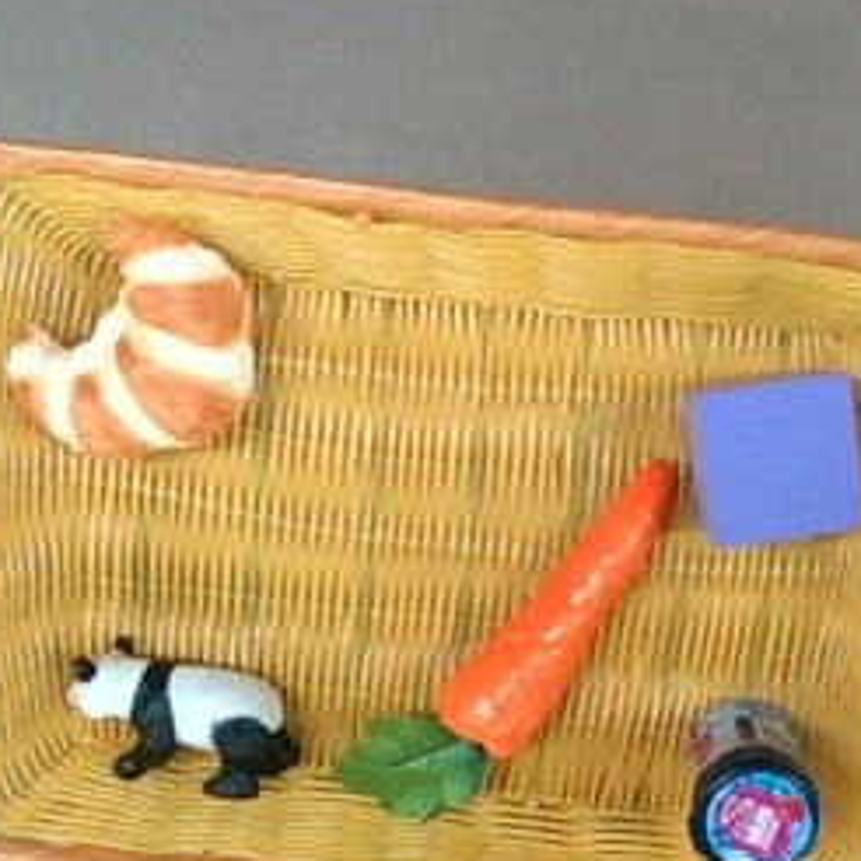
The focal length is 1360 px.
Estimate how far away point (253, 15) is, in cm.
55.9
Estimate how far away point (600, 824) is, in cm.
58.7
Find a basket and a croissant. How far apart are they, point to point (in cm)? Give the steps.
Basket: pixel (470, 358), depth ≈ 57.5 cm
Croissant: pixel (159, 376), depth ≈ 52.3 cm
Gap across the image ≈ 11.5 cm
Depth gap = 57.5 - 52.3 = 5.2 cm
Distance = √(gap across the image² + depth gap²) = √(11.5² + 5.2²) = 12.6 cm
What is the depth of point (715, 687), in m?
0.59
